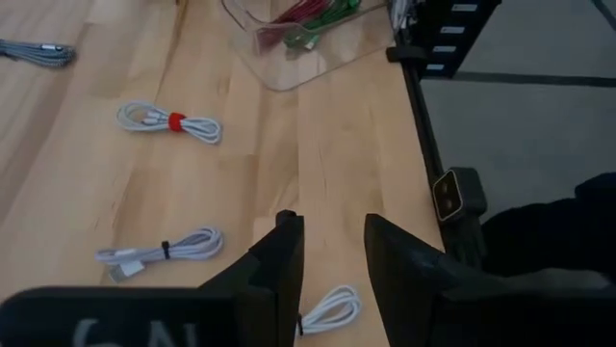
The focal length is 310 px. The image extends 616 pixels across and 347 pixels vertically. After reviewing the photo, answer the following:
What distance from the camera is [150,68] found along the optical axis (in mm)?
428

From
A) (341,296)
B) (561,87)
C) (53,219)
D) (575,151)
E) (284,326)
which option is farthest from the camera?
(561,87)

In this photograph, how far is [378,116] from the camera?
0.41 m

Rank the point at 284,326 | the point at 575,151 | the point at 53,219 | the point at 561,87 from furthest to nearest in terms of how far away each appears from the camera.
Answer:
1. the point at 561,87
2. the point at 575,151
3. the point at 53,219
4. the point at 284,326

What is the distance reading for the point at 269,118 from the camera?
1.299ft

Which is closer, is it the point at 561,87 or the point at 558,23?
the point at 561,87

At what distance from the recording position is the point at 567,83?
5.756 ft

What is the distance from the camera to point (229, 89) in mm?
417

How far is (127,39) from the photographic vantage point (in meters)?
0.46

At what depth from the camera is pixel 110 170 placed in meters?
0.35

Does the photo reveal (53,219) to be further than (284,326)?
Yes

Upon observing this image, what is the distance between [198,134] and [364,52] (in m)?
0.27

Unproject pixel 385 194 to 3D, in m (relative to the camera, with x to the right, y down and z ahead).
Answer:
(0.085, 0.020, 0.350)

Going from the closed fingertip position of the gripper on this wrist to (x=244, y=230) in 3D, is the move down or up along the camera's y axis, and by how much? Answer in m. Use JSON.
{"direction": "down", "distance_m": 0.036}

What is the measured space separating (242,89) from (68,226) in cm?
25.0

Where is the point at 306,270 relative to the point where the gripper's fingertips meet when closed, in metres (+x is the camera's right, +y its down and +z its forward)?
(-0.014, 0.072, 0.194)

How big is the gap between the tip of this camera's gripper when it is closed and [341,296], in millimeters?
202

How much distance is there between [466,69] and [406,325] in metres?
2.00

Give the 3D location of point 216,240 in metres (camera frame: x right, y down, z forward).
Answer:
(-0.092, 0.062, 0.304)

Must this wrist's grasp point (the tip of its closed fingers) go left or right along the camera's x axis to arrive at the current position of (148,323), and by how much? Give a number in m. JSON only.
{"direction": "left", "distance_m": 0.028}

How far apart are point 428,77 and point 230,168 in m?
0.59

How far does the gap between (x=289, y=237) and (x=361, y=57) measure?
43.5cm

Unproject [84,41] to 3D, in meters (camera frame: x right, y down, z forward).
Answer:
(-0.329, -0.196, 0.449)

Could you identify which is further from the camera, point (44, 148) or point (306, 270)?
point (44, 148)

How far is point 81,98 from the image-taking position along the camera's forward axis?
39.6cm

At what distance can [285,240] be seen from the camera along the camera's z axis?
0.270 ft

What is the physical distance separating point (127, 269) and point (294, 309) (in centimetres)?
26.4
